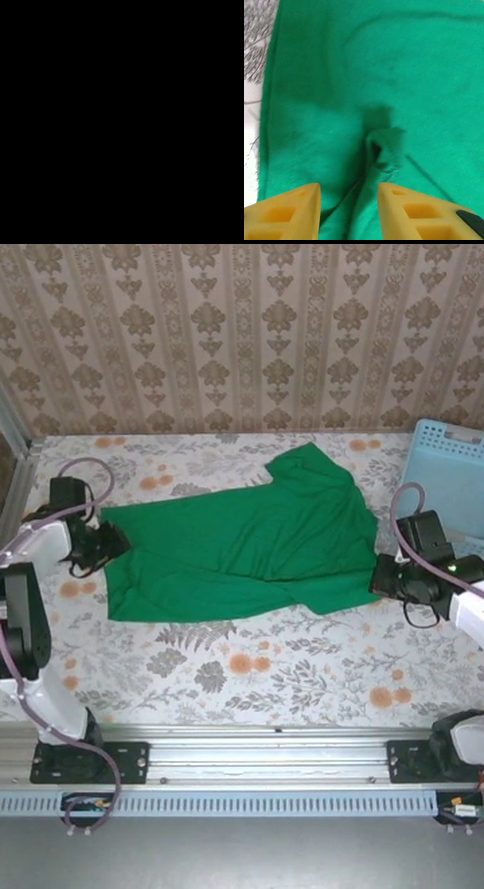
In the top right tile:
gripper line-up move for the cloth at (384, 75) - Right by 1.0 inches, then up by 1.6 inches
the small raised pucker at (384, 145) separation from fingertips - 1.4 inches
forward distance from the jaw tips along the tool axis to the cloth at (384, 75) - 2.8 inches
